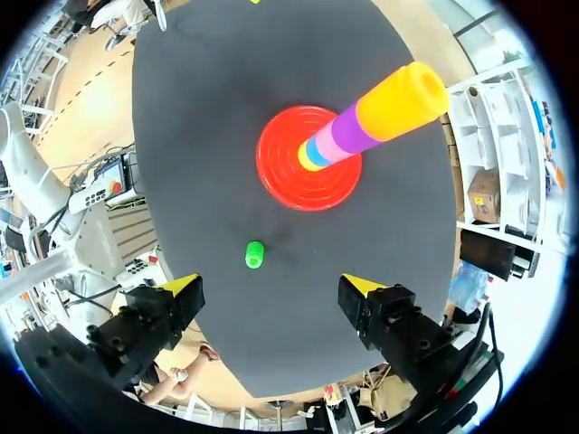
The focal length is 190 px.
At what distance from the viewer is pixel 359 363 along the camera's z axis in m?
0.376

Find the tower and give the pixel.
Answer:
(380, 118)

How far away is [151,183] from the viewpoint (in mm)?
292

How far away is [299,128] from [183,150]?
0.644 feet

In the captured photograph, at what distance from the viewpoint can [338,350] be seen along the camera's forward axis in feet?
1.182

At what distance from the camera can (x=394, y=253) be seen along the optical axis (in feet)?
1.078

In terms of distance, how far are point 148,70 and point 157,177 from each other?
251mm

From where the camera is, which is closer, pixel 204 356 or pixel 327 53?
pixel 327 53

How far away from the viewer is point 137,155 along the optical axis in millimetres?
283

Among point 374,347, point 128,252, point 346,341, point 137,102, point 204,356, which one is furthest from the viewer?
point 204,356

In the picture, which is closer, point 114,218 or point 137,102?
point 137,102

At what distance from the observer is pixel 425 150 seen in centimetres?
29.9

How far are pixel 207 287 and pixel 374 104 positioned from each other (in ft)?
1.199

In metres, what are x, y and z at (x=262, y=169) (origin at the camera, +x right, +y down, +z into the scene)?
(-0.022, -0.061, 0.275)

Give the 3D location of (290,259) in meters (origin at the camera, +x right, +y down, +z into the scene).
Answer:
(0.022, 0.083, 0.320)

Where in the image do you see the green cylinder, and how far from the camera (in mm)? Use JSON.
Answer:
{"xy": [255, 256], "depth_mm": 259}

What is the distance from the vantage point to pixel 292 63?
10.58 inches

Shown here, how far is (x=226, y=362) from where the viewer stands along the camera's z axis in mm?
354

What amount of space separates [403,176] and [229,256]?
354 millimetres
